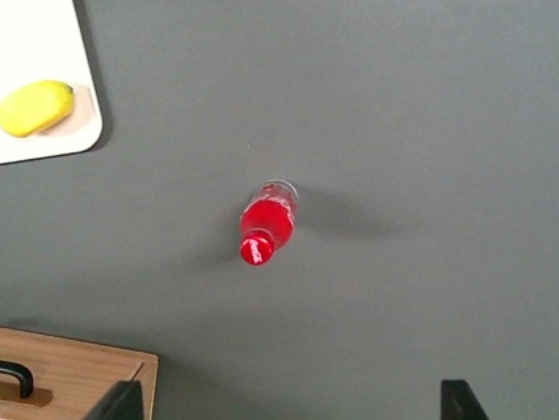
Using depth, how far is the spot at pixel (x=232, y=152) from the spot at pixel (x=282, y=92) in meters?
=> 0.090 metres.
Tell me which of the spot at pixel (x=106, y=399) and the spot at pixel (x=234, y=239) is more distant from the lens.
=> The spot at pixel (x=234, y=239).
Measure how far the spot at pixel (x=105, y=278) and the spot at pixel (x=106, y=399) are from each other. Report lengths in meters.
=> 0.532 metres.
